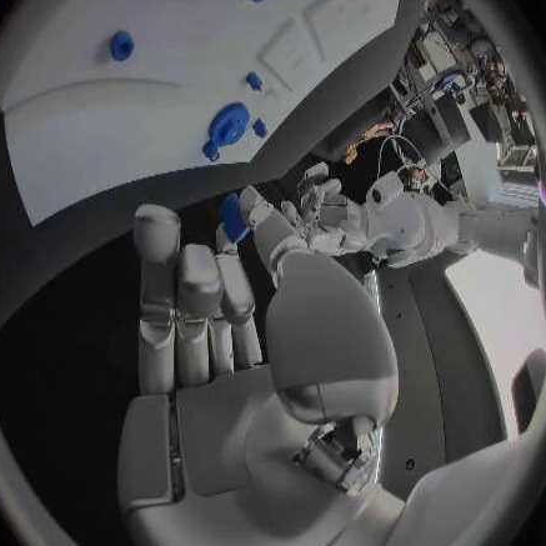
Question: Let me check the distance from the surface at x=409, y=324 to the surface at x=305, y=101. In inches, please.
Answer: 84.4

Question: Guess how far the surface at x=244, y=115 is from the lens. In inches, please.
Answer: 7.2

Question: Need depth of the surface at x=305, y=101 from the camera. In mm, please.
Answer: 275

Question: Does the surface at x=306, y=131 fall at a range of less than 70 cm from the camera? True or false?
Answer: true

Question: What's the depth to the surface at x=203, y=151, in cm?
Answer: 20.7

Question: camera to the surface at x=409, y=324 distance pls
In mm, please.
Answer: 1573

